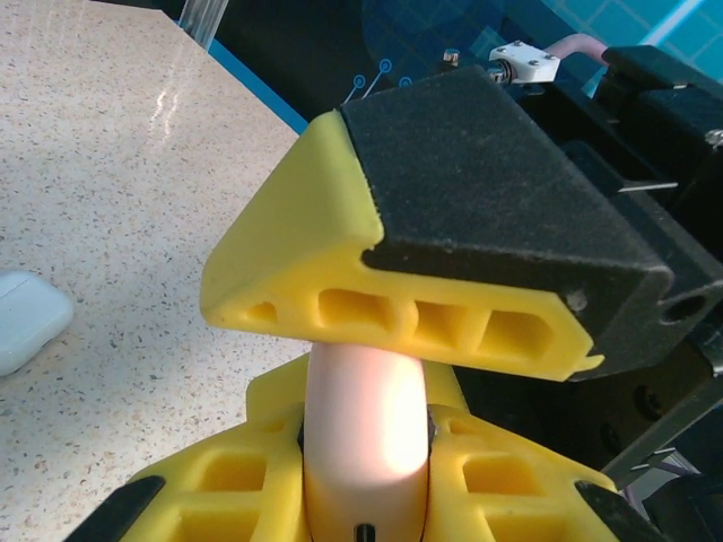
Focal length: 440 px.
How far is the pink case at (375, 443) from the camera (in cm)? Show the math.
True span ≈ 1.9 cm
Opposite edges: (304, 442), (428, 445)
Apparent span = √((428 − 304)² + (445 − 442)²) = 124 px
Distance = focal length × true span ÷ apparent span = 440 × 1.9 ÷ 124 = 6.7 cm
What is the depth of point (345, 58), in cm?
60.4
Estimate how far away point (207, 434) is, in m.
0.266
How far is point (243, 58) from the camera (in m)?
0.668
